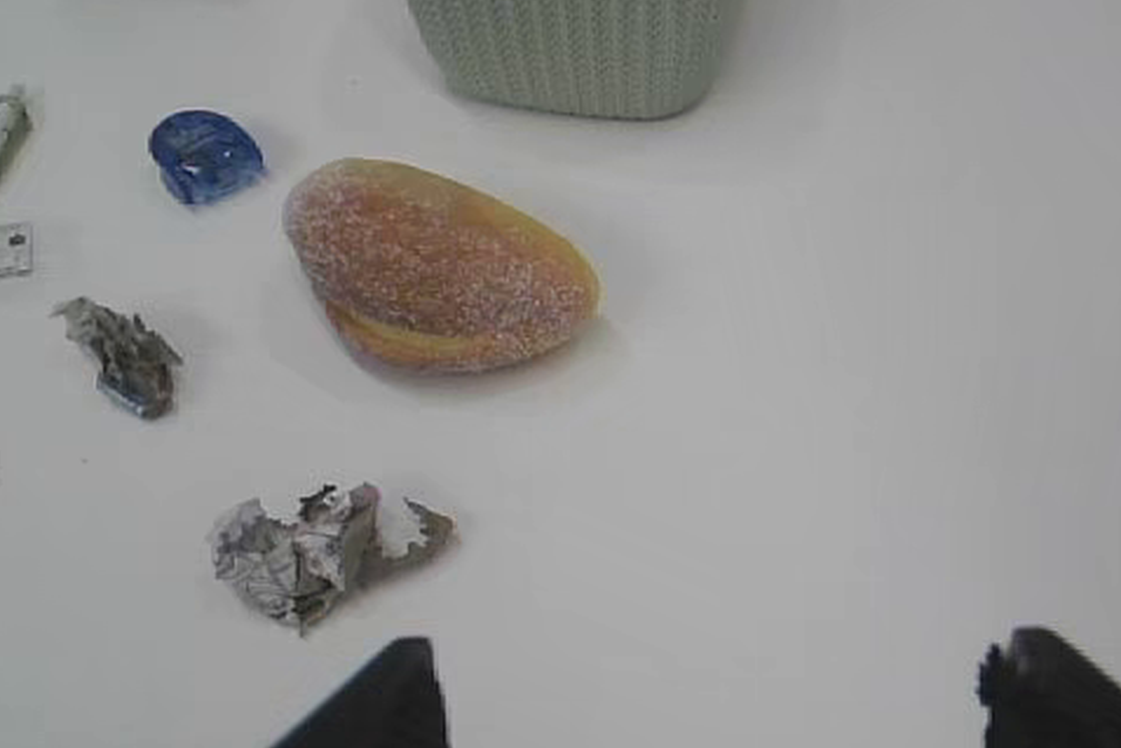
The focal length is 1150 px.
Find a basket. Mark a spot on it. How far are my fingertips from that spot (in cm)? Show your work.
Where the fingertips would meet: at (713, 666), depth ≈ 12.1 cm
Basket: at (568, 12), depth ≈ 45.4 cm
Ahead = object depth - fingertip depth = 45.4 - 12.1 = 33.3 cm
Right of the fingertips ≈ -6.0 cm
Down from the fingertips ≈ -18.8 cm
Distance = √(ahead² + right² + down²) = √(33.3² + (-6.0)² + (-18.8)²) = 38.7 cm
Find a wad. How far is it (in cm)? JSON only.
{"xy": [310, 547], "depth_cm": 35.9}
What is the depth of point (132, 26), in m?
0.54
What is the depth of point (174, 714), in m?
0.34
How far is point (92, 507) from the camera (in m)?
0.39
